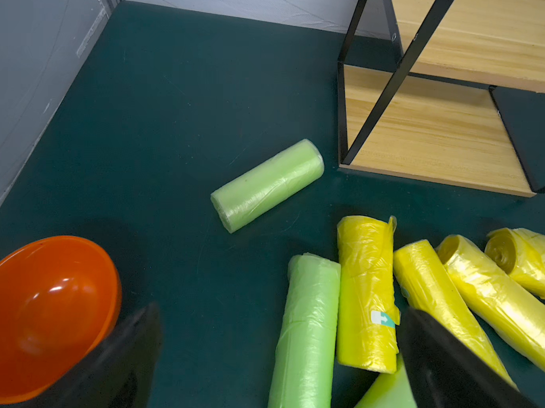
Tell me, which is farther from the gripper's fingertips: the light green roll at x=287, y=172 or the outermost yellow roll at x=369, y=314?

The light green roll

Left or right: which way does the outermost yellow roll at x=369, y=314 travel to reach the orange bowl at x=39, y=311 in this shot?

Left

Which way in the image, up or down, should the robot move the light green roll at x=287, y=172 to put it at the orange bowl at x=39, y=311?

Down

